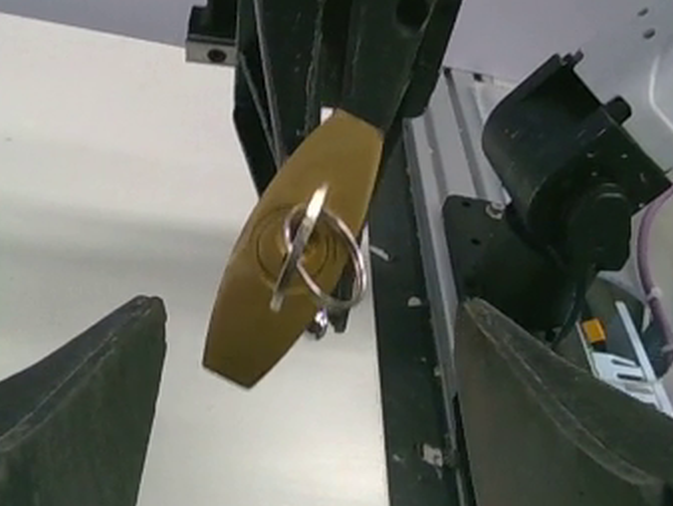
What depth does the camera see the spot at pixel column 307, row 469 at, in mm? 367 mm
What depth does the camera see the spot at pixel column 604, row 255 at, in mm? 397 mm
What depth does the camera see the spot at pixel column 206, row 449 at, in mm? 361 mm
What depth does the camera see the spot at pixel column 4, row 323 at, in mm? 386 mm
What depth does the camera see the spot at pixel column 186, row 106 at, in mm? 573 mm
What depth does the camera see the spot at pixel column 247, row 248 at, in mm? 124 mm
